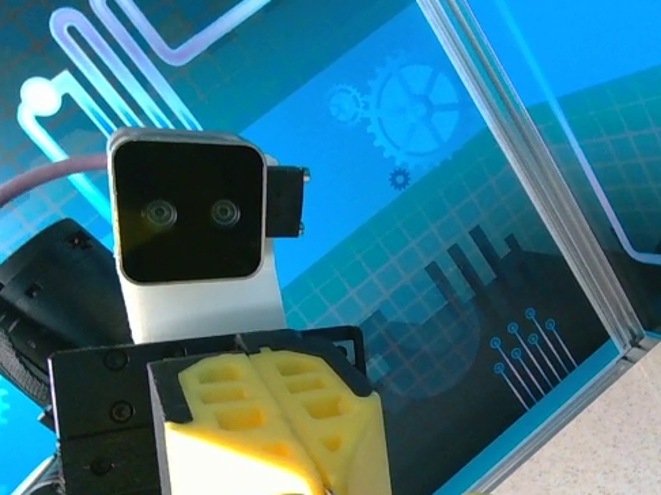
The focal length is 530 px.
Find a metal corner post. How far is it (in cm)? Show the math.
Pixel: (446, 10)
Opposite edges: (514, 172), (548, 152)
Span in the image = sqrt((548 - 514)**2 + (172 - 152)**2) = 39 px
Real span ~ 5.4 cm
Depth = focal length * real span / span in the image = 530 * 5.4 / 39 = 73.4 cm
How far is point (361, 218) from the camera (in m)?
0.739
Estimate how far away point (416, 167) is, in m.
0.745
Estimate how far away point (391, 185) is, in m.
0.741
